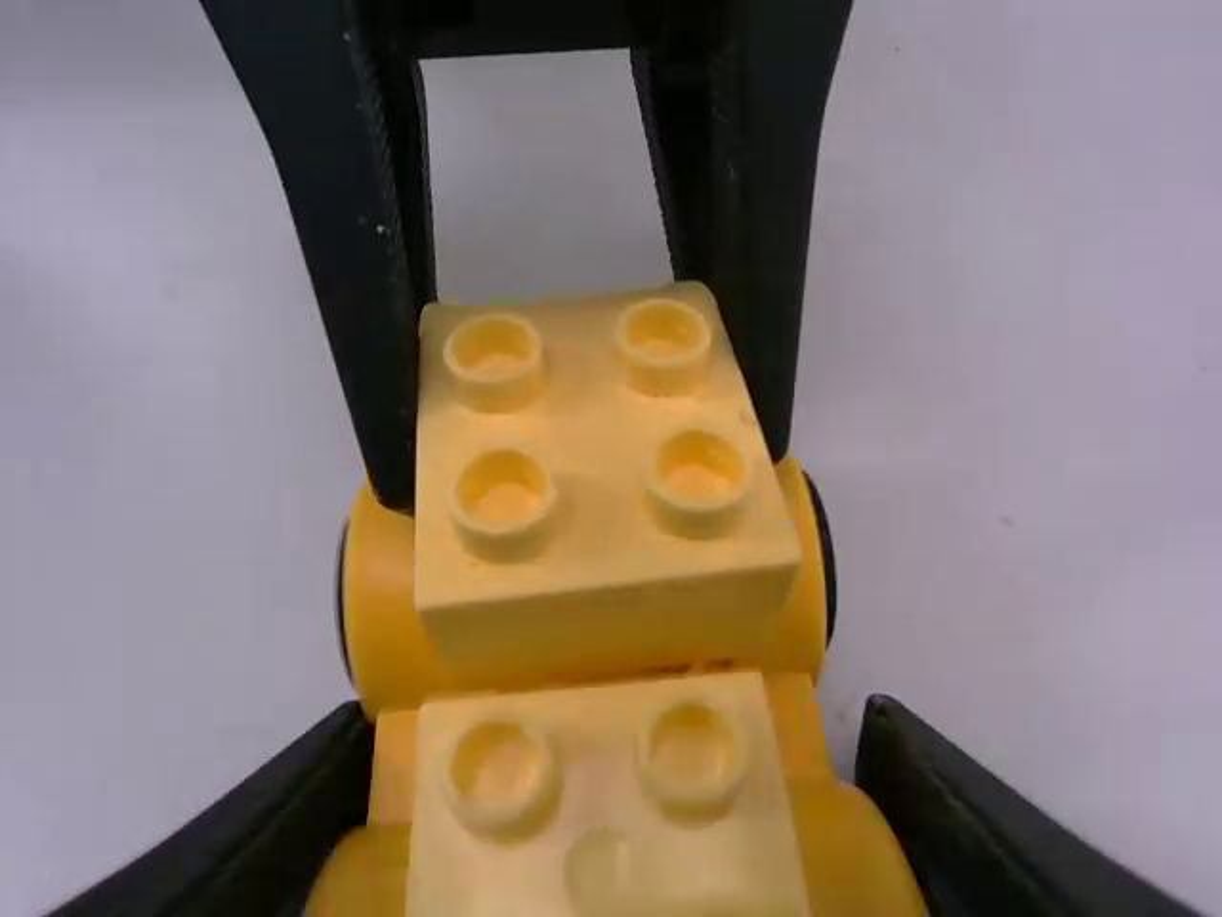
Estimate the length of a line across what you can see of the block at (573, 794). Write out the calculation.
True span: about 3.1 cm
Opposite edges: (415, 794), (785, 794)
Apparent span = 785 - 415 = 370 px
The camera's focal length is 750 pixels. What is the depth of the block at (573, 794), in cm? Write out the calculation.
Depth = focal length * true span / apparent span = 750 * 3.1 / 370 = 6.3 cm
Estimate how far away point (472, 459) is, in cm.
6.8
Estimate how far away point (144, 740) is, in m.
0.109
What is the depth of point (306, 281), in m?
0.166
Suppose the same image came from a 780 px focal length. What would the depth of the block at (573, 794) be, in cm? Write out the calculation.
Depth = focal length * true span / apparent span = 780 * 3.1 / 370 = 6.5 cm
